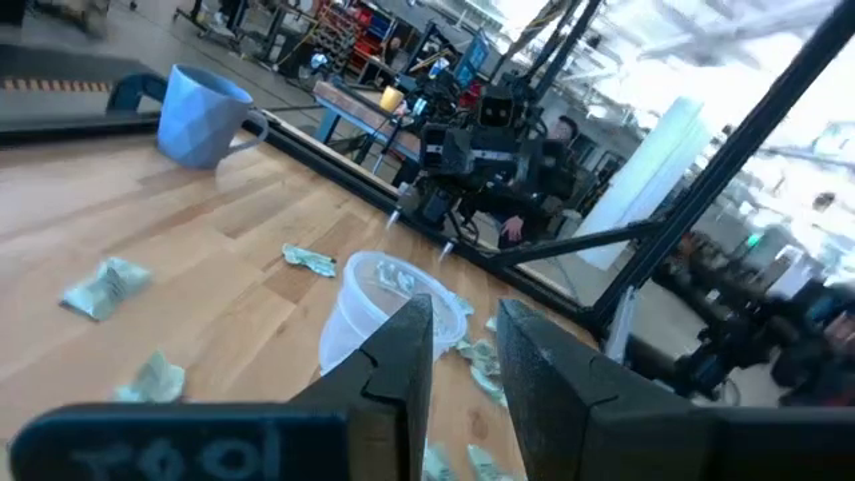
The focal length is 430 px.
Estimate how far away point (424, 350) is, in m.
0.082
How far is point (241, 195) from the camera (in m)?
0.522
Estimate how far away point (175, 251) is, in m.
0.372
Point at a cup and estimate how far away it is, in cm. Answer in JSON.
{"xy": [206, 111], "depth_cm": 48.2}
